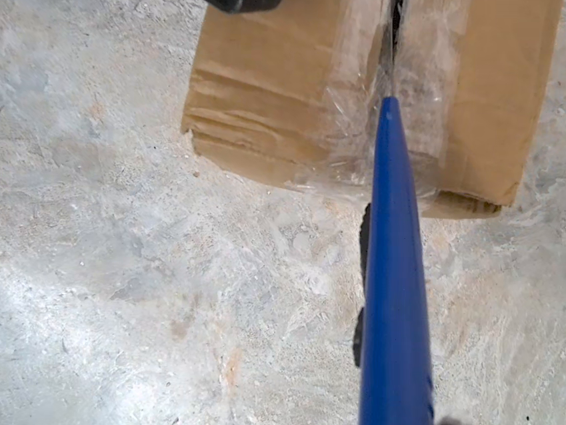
Point (89, 70) and point (481, 83): distance, in cm? A rough figure will do. Leave out the unit.
Answer:
25
Point (473, 239) and point (260, 397): distance, in cm? A rough figure will do. Leave out the unit.
Answer:
18
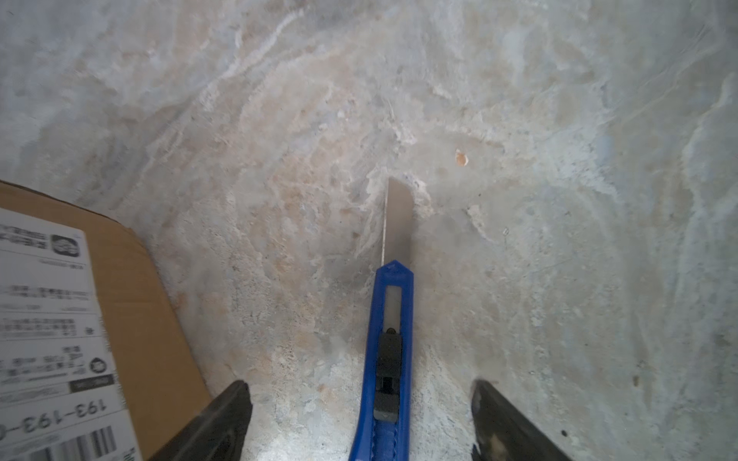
Point (135, 385) and point (322, 37): distance, in cm? A rough figure will do. Leave out the unit.
Answer:
25
Point (539, 168) and point (142, 70): distance, in cm? A rough figure will do. Leave out the unit.
Answer:
33
